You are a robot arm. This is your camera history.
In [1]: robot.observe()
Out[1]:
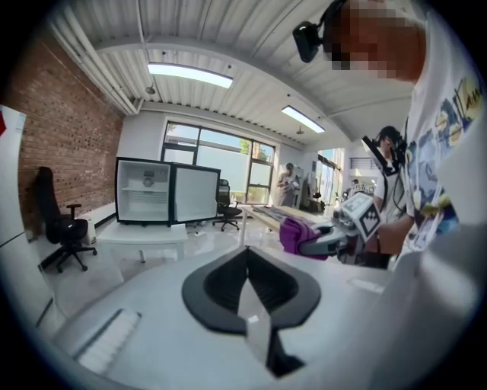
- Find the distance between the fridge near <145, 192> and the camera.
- 0.68 m.
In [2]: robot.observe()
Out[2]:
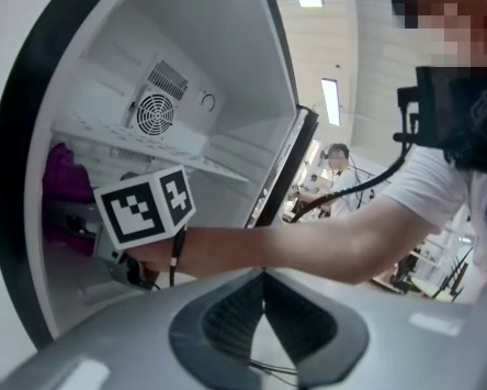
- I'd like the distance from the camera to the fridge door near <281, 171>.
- 0.38 m.
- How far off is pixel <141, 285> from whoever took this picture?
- 0.19 m.
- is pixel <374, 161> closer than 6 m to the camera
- Yes.
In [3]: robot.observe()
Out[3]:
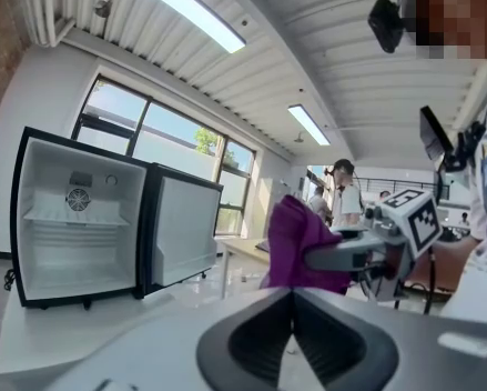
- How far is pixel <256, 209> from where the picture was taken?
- 3.75 m.
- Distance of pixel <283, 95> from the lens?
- 2.20 m.
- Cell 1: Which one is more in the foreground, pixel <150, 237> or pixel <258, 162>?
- Pixel <150, 237>.
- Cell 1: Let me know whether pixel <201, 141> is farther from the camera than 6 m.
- No.
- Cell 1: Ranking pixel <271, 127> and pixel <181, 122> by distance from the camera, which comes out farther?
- Pixel <271, 127>.
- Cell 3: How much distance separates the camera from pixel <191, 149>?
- 3.04 m.
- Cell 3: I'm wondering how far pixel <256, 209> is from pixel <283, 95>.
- 2.34 m.
